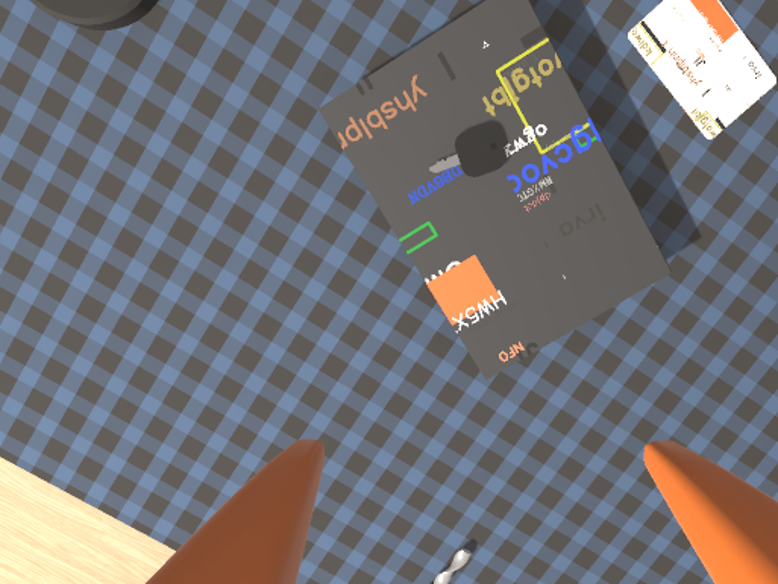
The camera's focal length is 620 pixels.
What does the arm have to do, in the gripper's frame, to bring its fingertips to the card at (702,56) in millimeters?

165 to the right / 100 up / 300 forward

Project the fingertip-to-key at (475,152) vector onto the approach axis: how long is it in millimeters? Just the number.

268

so is the book at (514,219) left of the tool tip or what
Yes or no?

no

Robot, how far forward along the tool axis is the book at (514,219) from your fingertips in millimeters? Just the number.

269

Checking alignment with point (61,273): does the arm go left or right?

left

